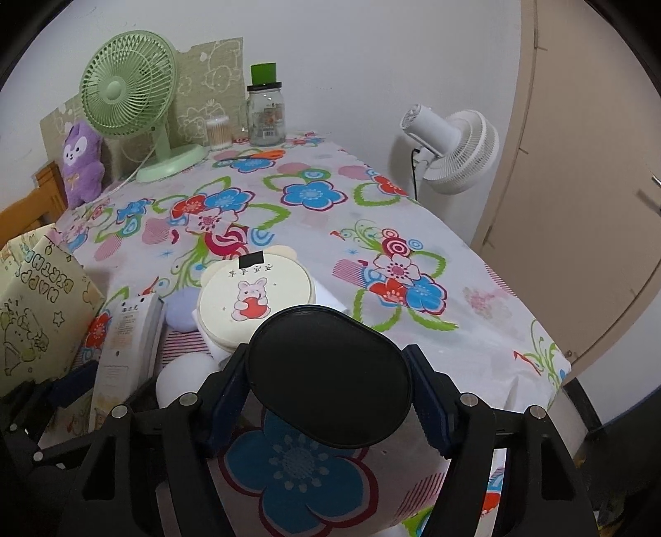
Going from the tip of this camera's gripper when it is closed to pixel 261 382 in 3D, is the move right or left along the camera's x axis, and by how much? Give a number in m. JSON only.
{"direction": "left", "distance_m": 0.027}

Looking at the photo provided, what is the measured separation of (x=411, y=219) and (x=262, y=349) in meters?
0.231

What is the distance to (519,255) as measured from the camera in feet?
3.086

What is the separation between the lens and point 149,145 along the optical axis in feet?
1.481

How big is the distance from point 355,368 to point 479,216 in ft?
4.343

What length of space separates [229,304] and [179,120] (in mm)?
596

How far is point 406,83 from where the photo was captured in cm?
56.7

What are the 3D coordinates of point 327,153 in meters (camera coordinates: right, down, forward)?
(-0.002, -0.238, 0.427)

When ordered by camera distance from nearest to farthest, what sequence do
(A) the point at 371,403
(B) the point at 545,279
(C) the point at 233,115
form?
(A) the point at 371,403
(C) the point at 233,115
(B) the point at 545,279

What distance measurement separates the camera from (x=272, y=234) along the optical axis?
244mm

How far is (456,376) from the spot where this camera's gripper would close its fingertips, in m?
0.087

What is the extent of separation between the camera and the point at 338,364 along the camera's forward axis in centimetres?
9.6

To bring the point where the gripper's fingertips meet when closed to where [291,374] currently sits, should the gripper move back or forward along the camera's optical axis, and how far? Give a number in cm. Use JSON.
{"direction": "back", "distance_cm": 3.6}

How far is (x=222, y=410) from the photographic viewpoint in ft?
0.234

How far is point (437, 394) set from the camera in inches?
2.98

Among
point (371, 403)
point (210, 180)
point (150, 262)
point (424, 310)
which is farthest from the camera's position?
point (210, 180)

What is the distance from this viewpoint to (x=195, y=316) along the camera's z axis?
0.149 m

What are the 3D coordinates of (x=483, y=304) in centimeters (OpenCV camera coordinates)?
(13.1, 1.8, 18.7)

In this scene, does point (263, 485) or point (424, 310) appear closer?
point (263, 485)

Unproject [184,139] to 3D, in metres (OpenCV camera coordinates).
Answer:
(-0.361, -0.360, 0.489)

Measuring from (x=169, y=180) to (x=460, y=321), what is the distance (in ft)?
1.601

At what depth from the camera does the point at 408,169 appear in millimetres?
801

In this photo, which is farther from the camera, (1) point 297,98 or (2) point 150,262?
(1) point 297,98

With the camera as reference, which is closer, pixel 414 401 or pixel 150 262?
pixel 414 401

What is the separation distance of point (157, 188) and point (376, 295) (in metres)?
0.415

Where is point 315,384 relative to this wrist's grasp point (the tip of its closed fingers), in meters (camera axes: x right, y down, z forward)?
(-0.006, 0.002, -0.037)

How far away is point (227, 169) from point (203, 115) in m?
0.269
